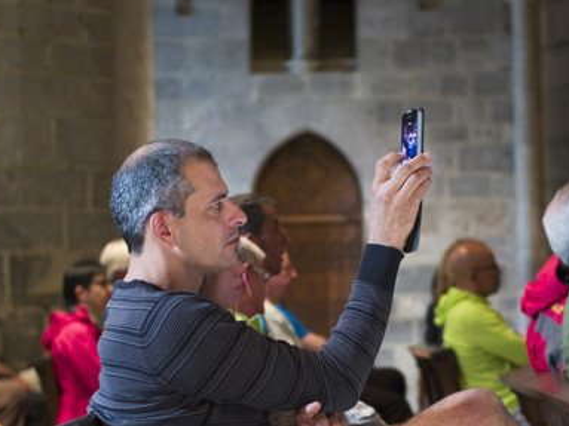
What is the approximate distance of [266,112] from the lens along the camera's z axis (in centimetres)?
1244

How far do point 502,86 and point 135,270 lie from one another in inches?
406

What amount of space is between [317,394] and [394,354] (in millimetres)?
10144

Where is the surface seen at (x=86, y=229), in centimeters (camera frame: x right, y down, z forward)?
(-95, 8, 658)

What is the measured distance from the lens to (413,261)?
40.2 feet

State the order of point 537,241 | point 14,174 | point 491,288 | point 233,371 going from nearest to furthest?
point 233,371
point 491,288
point 14,174
point 537,241

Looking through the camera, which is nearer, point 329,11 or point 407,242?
point 407,242

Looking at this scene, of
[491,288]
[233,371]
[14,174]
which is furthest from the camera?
[14,174]

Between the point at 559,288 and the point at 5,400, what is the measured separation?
2.18 m

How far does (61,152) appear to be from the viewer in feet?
21.3

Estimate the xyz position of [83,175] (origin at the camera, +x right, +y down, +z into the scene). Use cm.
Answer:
(-96, -17, 658)

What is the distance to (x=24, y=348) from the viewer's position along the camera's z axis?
6.43 m

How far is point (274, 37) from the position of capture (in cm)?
1294

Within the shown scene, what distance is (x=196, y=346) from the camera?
2.19 meters

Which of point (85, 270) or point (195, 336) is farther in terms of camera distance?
point (85, 270)

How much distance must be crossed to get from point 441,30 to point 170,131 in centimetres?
264

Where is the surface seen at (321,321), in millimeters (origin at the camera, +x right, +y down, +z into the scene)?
(341, 996, 12416)

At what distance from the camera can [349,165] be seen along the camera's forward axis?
1252 cm

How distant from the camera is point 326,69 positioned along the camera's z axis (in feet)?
41.1

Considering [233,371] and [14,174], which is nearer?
[233,371]

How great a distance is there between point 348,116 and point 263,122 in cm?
77

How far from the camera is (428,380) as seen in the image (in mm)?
5272

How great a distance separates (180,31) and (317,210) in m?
2.03
